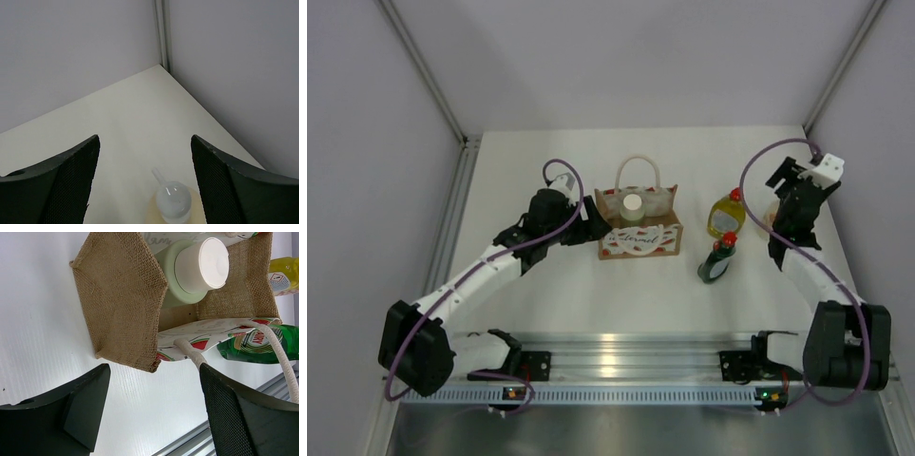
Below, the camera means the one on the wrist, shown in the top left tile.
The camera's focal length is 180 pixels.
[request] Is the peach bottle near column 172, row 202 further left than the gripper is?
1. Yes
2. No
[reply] 2.
